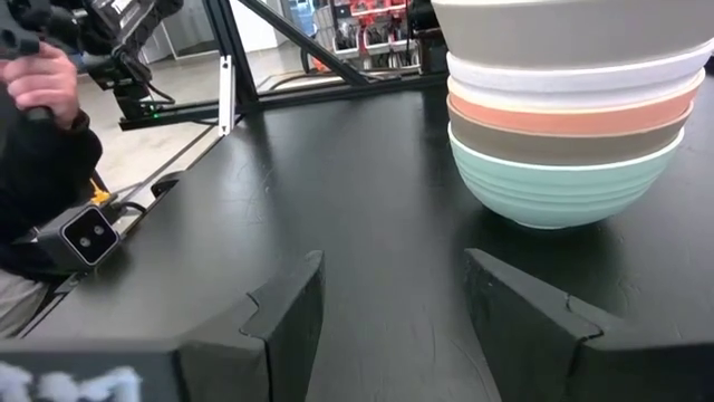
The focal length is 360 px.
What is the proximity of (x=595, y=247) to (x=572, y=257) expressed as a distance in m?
0.021

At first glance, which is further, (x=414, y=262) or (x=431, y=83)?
(x=431, y=83)

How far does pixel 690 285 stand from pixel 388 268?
0.621 feet

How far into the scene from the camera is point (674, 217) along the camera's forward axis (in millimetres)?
273

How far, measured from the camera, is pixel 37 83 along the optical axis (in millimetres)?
435

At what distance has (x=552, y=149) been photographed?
20.6 centimetres

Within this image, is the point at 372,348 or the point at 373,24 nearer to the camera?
the point at 372,348

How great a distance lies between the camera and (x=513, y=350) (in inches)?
3.05

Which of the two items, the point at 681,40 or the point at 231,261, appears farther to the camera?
the point at 231,261

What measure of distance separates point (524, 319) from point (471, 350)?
0.151 metres

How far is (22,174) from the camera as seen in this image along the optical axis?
0.472 meters

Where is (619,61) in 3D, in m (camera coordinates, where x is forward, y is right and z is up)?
(0.175, 0.128, 0.069)

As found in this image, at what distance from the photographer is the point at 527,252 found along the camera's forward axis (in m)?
0.266

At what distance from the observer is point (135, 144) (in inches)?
116.31

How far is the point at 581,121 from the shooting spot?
192 mm

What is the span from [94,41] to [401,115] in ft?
1.690

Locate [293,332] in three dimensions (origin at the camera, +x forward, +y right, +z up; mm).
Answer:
(72, -13, -26)
